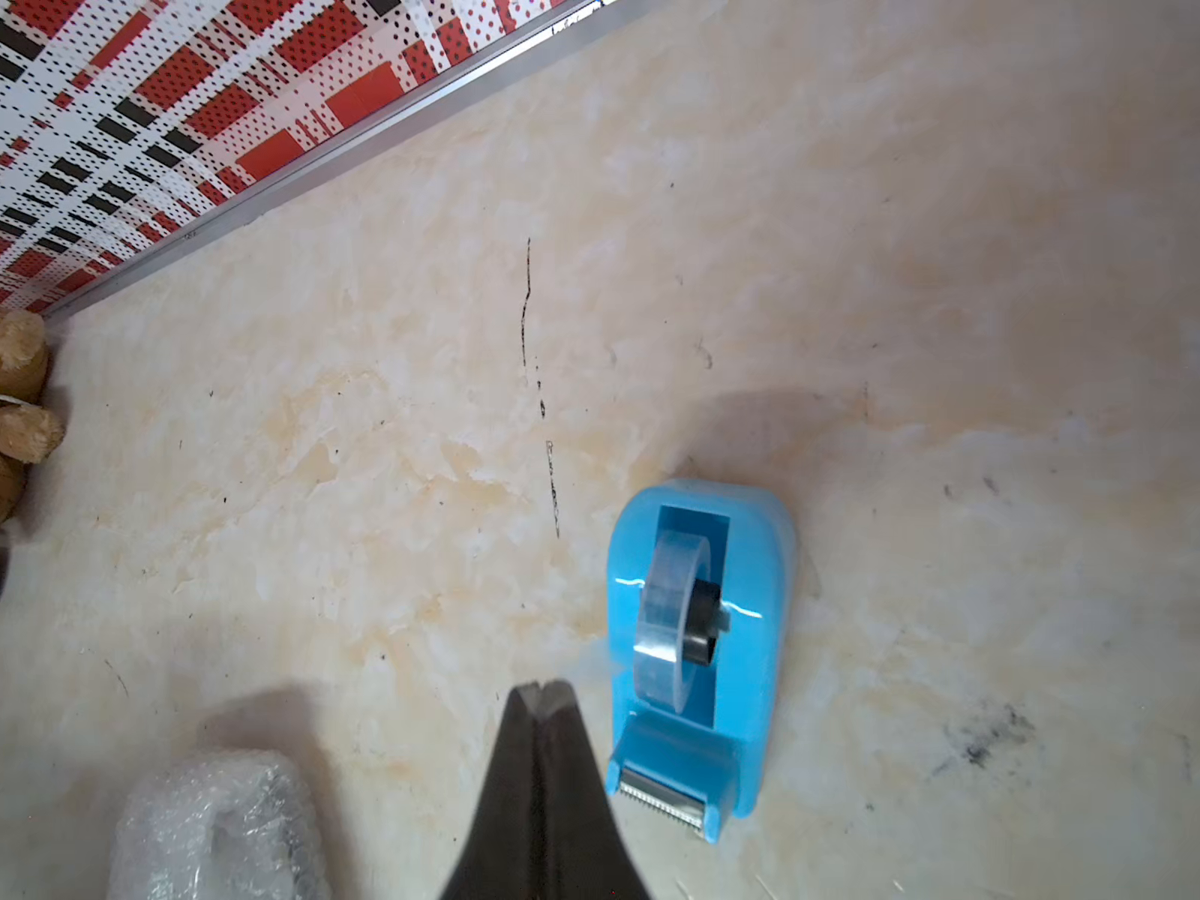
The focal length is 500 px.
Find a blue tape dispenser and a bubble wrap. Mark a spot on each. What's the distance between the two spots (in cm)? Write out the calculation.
Blue tape dispenser: at (703, 538), depth ≈ 15.7 cm
Bubble wrap: at (218, 835), depth ≈ 23.7 cm
Difference across the image ≈ 24.7 cm
Depth difference = 23.7 - 15.7 = 8.0 cm
Distance = √(difference across the image² + depth difference²) = √(24.7² + 8.0²) = 26.0 cm
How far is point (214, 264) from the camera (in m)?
0.43
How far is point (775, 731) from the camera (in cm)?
17.5
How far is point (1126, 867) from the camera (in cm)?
13.3
